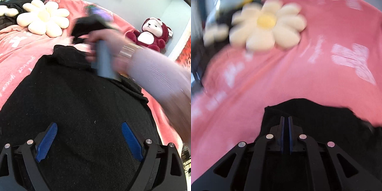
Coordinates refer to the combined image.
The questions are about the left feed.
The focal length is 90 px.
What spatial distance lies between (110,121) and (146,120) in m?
0.143

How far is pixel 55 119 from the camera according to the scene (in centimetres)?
11.9

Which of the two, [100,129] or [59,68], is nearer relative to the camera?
[100,129]

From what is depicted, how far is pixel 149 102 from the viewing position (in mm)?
453

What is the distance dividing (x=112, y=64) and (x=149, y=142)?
0.382ft

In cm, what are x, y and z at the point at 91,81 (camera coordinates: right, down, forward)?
(-1.0, -3.3, 21.7)

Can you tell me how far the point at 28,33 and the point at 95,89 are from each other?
603 mm

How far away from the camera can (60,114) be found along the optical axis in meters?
0.128

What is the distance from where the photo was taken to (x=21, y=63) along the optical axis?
0.171m

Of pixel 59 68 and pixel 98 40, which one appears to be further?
pixel 59 68

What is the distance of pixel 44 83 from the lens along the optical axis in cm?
15.1

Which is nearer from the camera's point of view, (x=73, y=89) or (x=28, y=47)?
(x=73, y=89)

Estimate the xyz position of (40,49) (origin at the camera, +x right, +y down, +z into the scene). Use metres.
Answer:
(-0.209, -0.181, 0.271)

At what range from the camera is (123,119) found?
0.185 m

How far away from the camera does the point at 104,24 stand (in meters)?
0.131

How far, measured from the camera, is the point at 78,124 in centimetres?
13.1

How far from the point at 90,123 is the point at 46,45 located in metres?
0.398

